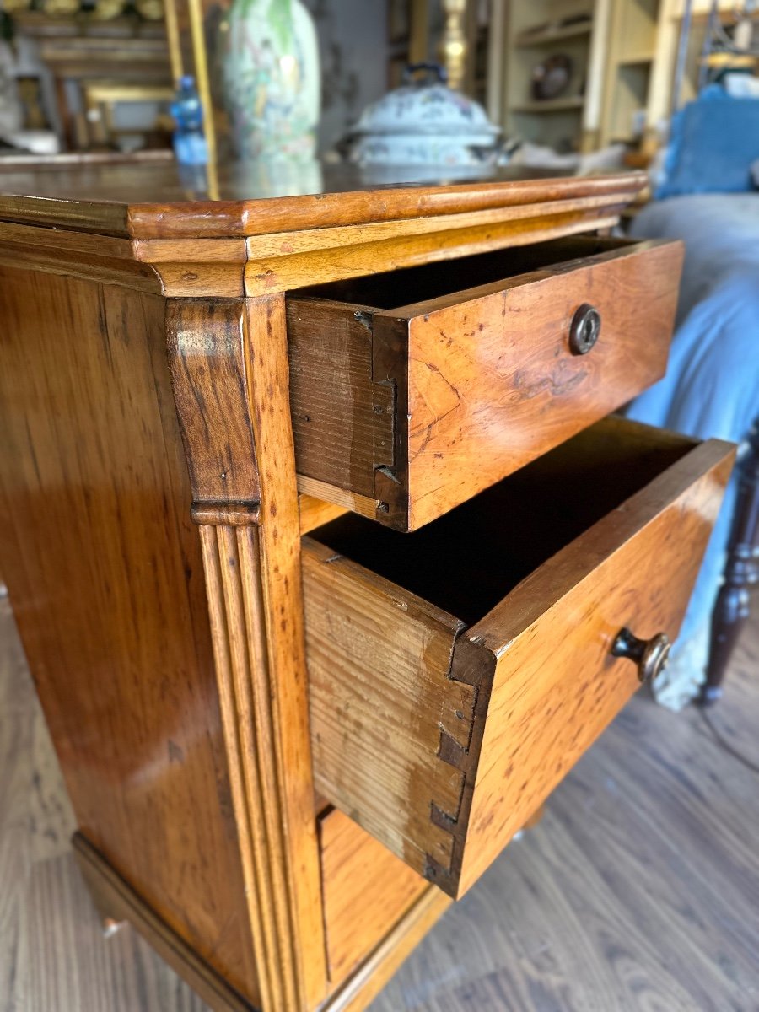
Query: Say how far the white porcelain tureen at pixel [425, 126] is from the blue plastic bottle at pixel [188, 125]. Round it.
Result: 0.5 metres
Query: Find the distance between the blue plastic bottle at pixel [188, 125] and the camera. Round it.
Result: 2.0 metres
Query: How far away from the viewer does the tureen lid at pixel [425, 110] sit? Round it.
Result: 2.0 metres
